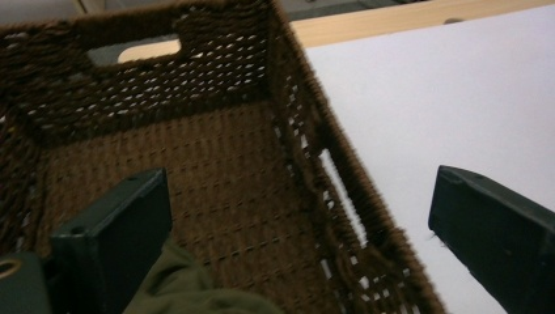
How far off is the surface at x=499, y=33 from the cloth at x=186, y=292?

I get 56.6 centimeters.

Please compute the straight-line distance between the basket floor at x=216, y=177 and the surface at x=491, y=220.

24.9 centimeters

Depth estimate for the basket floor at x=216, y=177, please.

Somewhere near 28.5 centimeters.

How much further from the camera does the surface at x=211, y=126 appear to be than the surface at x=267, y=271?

Looks like 8.0 centimeters.

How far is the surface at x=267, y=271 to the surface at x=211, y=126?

16.7 centimeters

